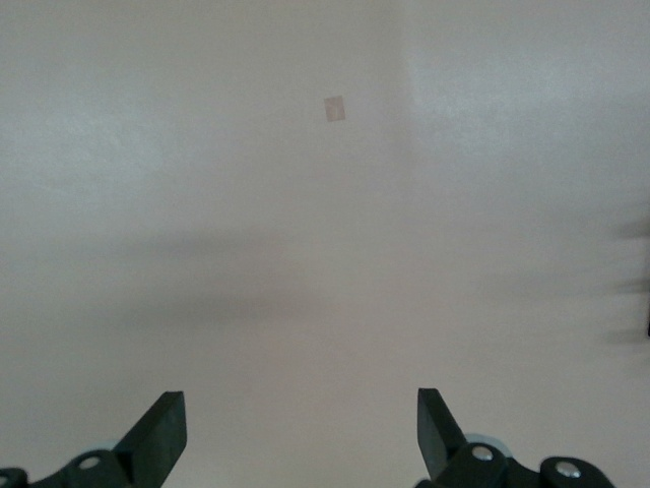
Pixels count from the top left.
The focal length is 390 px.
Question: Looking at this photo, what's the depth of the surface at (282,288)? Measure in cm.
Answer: From the lens, the surface at (282,288) is about 55.4 cm away.

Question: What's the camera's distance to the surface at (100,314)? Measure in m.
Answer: In this image, the depth of the surface at (100,314) is roughly 0.571 m.

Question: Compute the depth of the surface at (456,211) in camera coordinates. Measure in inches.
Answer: In this image, the depth of the surface at (456,211) is roughly 20.7 in.

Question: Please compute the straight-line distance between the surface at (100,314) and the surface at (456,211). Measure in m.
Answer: The straight-line distance between the surface at (100,314) and the surface at (456,211) is 0.527 m.

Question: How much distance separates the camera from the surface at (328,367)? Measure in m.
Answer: The surface at (328,367) lies at roughly 0.575 m from the camera.

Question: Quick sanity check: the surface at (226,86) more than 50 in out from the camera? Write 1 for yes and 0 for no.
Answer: 0

